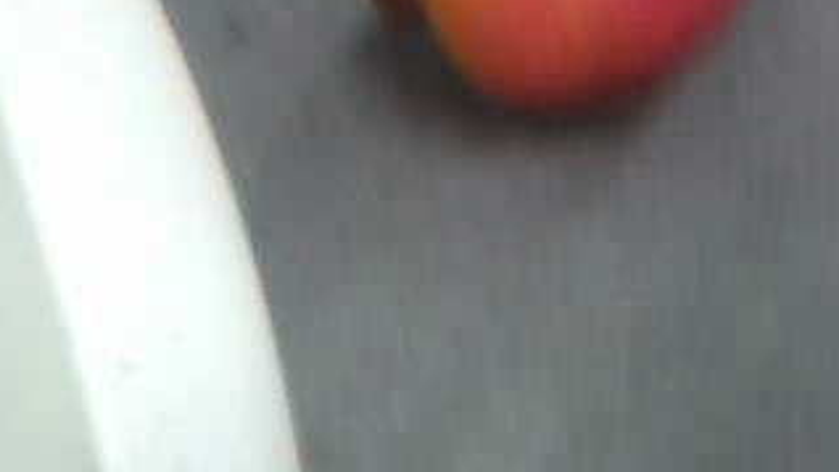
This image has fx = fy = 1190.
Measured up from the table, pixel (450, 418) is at 0 centimeters.
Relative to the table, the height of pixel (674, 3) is 4 centimeters.
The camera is 27 centimeters above the table.
